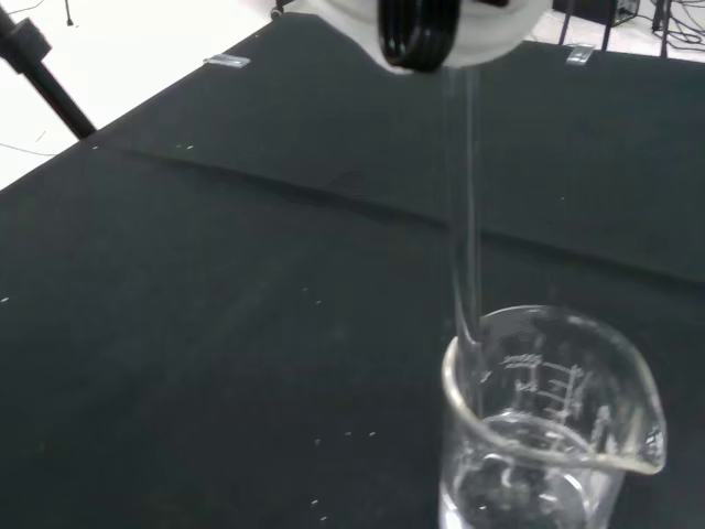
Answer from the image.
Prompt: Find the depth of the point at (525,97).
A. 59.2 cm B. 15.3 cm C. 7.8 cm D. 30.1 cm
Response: A

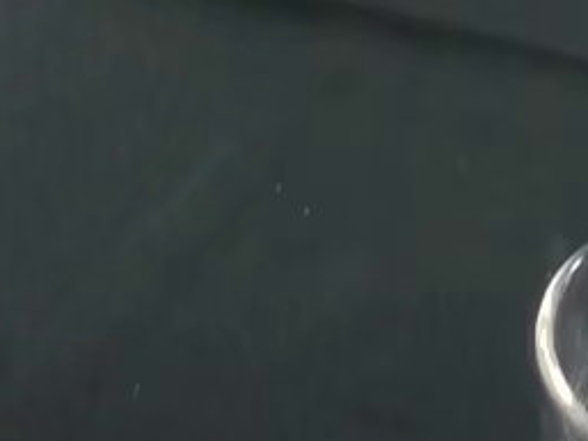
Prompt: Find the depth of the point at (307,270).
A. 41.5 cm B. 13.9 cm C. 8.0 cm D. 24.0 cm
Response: A

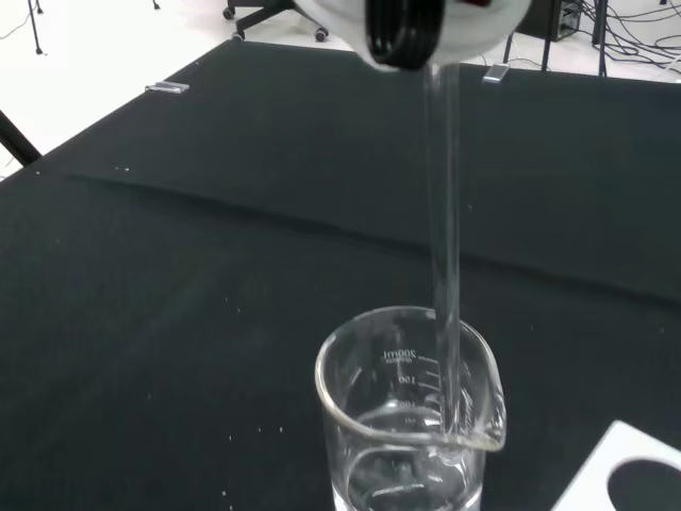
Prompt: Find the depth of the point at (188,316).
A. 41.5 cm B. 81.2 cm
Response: A

